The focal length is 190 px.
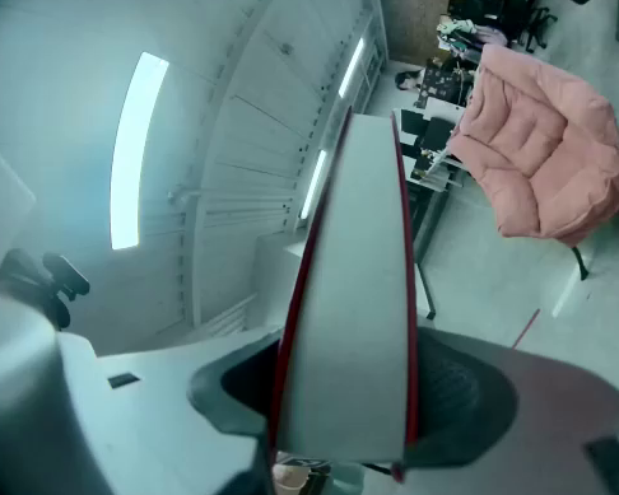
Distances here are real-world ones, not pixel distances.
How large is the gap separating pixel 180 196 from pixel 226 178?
0.725 metres

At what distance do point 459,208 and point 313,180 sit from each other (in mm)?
2467

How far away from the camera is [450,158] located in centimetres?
170.8

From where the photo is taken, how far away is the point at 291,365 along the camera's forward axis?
0.238 ft

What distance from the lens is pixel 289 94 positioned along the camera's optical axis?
2.033m

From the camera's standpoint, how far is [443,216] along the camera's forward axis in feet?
10.885

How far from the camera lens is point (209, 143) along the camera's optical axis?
143.9 centimetres

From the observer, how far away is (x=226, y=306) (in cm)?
274.7

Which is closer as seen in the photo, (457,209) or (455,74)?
(455,74)

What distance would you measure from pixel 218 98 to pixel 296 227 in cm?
228.1

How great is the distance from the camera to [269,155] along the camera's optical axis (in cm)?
235.1

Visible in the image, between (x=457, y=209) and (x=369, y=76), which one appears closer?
(x=457, y=209)

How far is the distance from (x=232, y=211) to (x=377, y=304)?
2.382 meters

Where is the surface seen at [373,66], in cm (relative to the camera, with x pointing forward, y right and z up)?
(305.9, 124.5, 405.2)

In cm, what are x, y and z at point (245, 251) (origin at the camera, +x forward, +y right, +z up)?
(273.1, -90.6, -6.0)

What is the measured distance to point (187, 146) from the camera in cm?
142.9

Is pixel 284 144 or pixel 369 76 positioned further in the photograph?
pixel 369 76

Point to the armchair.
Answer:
(550, 163)
